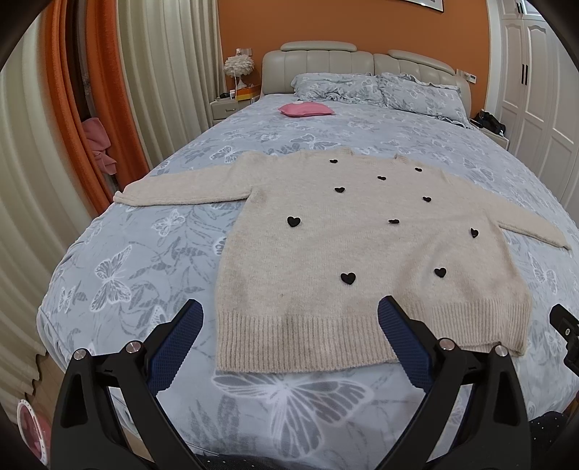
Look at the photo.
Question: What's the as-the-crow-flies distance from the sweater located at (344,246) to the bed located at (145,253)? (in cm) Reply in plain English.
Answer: The straight-line distance between the sweater located at (344,246) and the bed located at (145,253) is 32.6 centimeters.

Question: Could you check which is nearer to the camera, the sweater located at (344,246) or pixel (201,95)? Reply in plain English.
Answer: Weighing the sweater located at (344,246) against pixel (201,95) for camera distance, the nearer is the sweater located at (344,246).

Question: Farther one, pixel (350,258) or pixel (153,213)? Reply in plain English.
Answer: Between pixel (350,258) and pixel (153,213), the more distant from the lens is pixel (153,213).

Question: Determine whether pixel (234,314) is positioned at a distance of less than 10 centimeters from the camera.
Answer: no

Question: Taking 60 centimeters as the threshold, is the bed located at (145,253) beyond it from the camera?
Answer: no

